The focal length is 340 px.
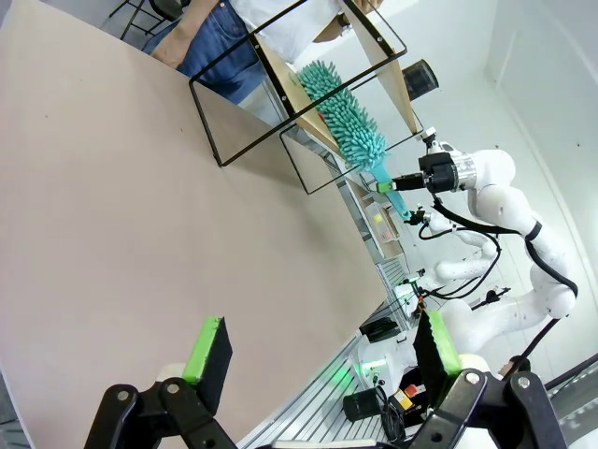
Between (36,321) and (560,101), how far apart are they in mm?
3333

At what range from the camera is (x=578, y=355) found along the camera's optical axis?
2727 mm

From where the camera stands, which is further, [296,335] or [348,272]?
[348,272]

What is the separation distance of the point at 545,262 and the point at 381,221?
5.455 ft

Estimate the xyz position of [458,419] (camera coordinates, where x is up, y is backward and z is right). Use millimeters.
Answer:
(-50, -73, 42)

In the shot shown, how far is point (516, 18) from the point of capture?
200.7 centimetres

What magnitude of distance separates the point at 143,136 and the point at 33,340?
0.308 m

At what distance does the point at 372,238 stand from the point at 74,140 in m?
1.966

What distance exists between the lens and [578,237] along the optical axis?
9.294 feet

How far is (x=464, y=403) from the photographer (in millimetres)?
79

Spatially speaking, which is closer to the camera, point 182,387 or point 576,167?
point 182,387

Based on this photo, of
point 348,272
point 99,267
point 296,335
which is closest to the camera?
point 99,267

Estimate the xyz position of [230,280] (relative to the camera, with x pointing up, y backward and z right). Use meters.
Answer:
(-0.068, -0.443, -0.092)

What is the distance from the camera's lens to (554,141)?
2579 mm

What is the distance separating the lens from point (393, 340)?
3.352ft

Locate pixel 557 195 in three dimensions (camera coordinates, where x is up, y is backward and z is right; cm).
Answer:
(36.9, -294.2, 283.7)

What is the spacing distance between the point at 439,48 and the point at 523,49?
80.4 centimetres

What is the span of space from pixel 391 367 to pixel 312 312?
52.8cm

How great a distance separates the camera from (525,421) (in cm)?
6.9

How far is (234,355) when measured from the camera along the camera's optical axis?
374 mm

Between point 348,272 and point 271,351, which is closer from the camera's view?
point 271,351

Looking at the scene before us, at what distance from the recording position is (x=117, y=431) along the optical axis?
7.2 centimetres

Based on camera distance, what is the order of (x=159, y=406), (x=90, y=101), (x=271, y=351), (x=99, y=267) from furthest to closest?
(x=271, y=351), (x=90, y=101), (x=99, y=267), (x=159, y=406)
